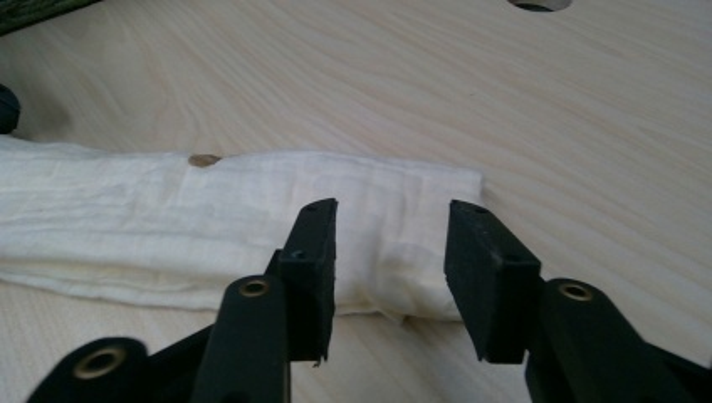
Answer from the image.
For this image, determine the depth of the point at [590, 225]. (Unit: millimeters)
159
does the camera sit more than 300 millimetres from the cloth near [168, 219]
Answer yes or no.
No
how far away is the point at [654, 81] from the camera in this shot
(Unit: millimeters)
209
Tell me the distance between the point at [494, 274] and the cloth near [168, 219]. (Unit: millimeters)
137
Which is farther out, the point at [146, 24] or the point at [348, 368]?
point at [146, 24]
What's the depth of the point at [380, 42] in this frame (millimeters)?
246
